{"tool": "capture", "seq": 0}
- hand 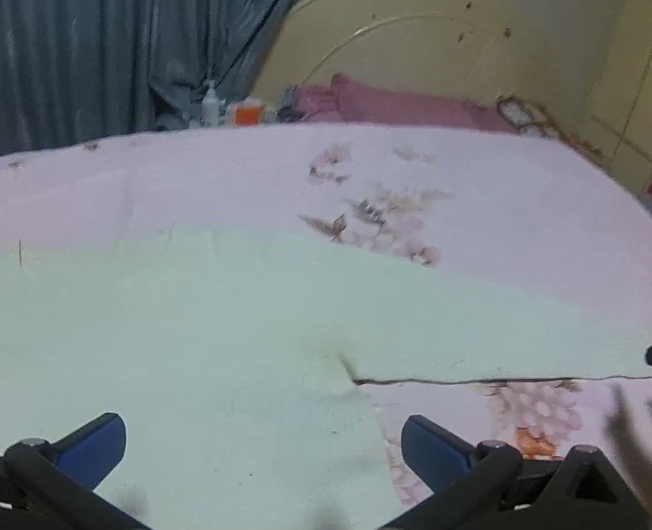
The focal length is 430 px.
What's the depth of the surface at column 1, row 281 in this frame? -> 28.2 cm
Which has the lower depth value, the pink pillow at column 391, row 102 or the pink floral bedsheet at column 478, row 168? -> the pink floral bedsheet
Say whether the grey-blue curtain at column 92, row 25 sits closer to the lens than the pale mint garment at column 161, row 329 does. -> nope
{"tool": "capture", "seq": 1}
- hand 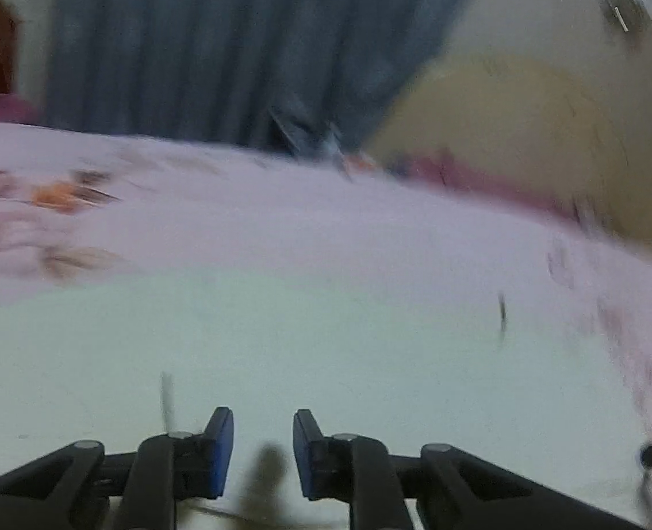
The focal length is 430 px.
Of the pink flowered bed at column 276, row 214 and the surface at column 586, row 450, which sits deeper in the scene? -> the pink flowered bed at column 276, row 214
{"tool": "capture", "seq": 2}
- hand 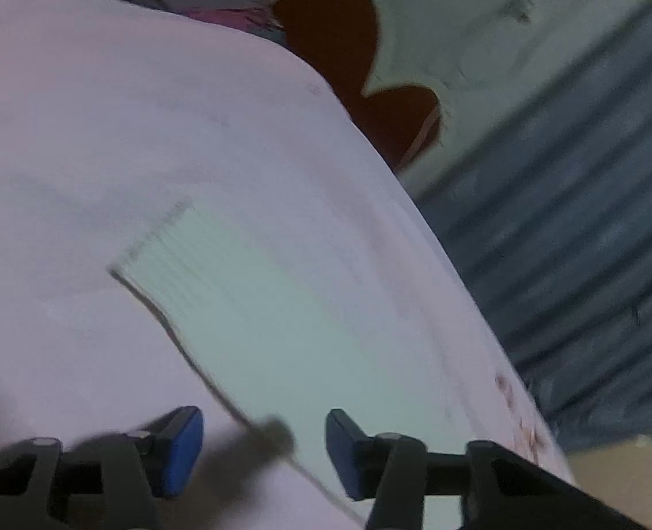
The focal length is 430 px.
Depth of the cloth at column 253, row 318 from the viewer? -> 18.4 cm
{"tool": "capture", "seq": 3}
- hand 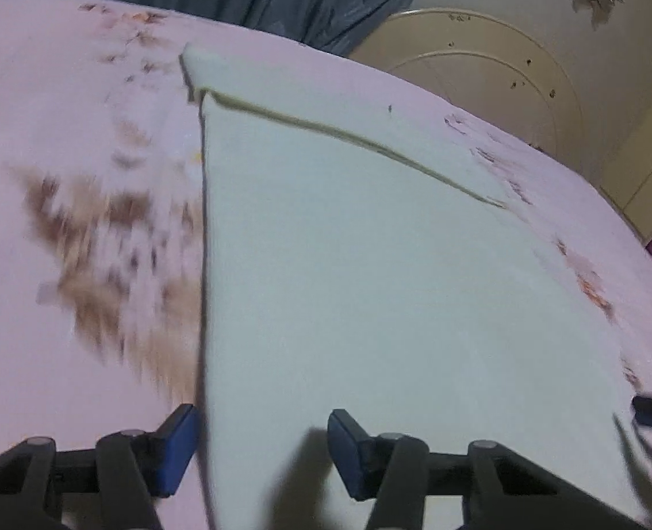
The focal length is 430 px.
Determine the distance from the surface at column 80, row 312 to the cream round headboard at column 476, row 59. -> 214.3 cm
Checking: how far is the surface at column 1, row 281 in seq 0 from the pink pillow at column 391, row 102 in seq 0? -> 159.8 cm
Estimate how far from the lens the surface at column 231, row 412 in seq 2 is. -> 14.7 cm
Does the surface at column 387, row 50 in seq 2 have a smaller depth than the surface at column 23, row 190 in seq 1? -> nope
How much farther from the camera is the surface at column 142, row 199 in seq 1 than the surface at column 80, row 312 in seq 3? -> 14.1 cm
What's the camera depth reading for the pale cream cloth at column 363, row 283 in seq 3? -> 25.1 cm
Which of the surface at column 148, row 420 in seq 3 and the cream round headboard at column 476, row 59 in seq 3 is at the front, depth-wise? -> the surface at column 148, row 420 in seq 3
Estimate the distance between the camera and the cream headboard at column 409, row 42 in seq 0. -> 161.2 cm
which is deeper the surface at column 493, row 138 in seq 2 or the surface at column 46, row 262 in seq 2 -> the surface at column 493, row 138 in seq 2
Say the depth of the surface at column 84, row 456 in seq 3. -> 8.1 cm
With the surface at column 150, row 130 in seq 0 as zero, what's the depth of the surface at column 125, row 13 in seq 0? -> -27.5 cm
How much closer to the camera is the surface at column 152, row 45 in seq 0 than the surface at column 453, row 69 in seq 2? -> 20.5 cm
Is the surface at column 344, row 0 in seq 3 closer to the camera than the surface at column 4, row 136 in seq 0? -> nope
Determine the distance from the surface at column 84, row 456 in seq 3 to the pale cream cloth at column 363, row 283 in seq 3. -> 19.0 cm
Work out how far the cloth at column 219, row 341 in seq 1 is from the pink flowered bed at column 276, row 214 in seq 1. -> 15.2 cm
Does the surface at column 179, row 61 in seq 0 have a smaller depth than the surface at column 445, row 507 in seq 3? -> nope
